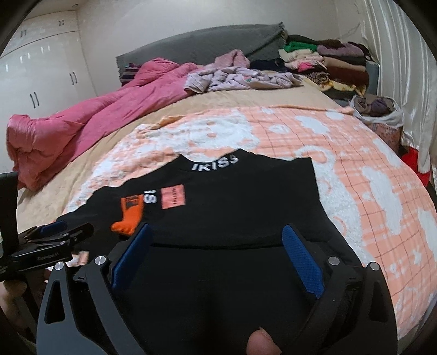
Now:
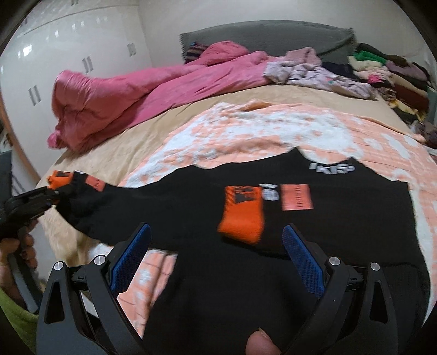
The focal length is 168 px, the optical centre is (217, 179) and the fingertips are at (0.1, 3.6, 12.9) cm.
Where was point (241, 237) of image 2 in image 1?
[126, 233]
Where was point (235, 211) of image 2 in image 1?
[126, 215]
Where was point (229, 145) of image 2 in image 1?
[132, 165]
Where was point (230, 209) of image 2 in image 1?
[124, 215]
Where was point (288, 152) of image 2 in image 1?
[174, 160]
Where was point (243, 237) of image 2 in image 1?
[127, 233]
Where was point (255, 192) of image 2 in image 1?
[139, 199]
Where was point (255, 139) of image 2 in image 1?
[151, 155]
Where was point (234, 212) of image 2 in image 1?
[125, 216]
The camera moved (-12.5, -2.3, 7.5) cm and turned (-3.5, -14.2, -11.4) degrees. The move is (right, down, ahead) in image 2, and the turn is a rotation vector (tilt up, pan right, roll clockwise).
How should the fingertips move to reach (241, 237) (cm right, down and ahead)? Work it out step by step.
In image 1: (126, 233)
Lens distortion: too large to triangulate
Estimated depth ≈ 18.5 cm
Right of the camera ≈ 2.8 cm
Down from the camera ≈ 6.8 cm
Offset = (right, down, depth) − fingertips = (2.8, 6.8, 18.5) − (0.1, 3.6, 12.9) = (2.7, 3.2, 5.6) cm
If I closed now, would that point be between the fingertips? no
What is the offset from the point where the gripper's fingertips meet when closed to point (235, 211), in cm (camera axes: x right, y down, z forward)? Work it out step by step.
In image 1: (126, 215)
Lens distortion: too large to triangulate
Estimated depth ≈ 21.6 cm
Right of the camera = (x − centre x) × depth / focal length = (235 − 217) × 21.6 / 168 = 2.3 cm
Down from the camera = (y − centre y) × depth / focal length = (211 − 179) × 21.6 / 168 = 4.1 cm
Offset = (right, down, depth) − fingertips = (2.3, 4.1, 21.6) − (0.1, 3.6, 12.9) = (2.2, 0.5, 8.7) cm
If I closed now, would that point be between the fingertips? no
